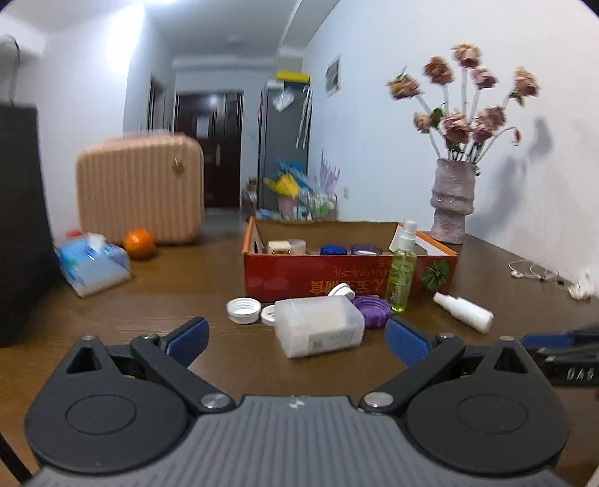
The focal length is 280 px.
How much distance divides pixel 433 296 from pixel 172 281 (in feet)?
1.393

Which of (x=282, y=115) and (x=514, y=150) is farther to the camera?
(x=282, y=115)

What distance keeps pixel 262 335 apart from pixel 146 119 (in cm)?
358.4

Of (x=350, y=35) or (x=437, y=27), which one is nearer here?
(x=437, y=27)

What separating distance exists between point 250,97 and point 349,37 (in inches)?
117.64

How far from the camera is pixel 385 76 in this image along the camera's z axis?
1.378 metres

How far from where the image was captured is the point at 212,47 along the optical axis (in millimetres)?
3314

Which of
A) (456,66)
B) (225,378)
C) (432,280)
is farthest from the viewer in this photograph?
(456,66)

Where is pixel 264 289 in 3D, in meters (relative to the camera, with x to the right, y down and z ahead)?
(-0.046, 0.053, 0.374)

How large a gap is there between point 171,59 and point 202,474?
5.019 m

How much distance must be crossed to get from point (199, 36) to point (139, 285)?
4.072 metres

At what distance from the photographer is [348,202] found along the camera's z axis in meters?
2.055

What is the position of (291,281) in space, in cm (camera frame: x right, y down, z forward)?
(-1.0, 4.4, 37.5)

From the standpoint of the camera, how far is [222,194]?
4.766m

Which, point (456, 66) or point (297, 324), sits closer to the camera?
point (297, 324)

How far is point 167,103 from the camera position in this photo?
146.90 inches

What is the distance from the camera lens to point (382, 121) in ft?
4.888

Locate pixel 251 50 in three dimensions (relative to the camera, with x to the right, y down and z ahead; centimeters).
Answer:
(-73.4, -311.9, 354.4)

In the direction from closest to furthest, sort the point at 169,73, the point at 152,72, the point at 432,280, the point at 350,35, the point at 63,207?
the point at 432,280 → the point at 350,35 → the point at 63,207 → the point at 152,72 → the point at 169,73

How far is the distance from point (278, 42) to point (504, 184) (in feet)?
12.818

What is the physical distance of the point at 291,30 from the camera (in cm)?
264.4

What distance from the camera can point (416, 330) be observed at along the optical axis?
10.5 cm

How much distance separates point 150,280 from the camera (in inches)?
16.64
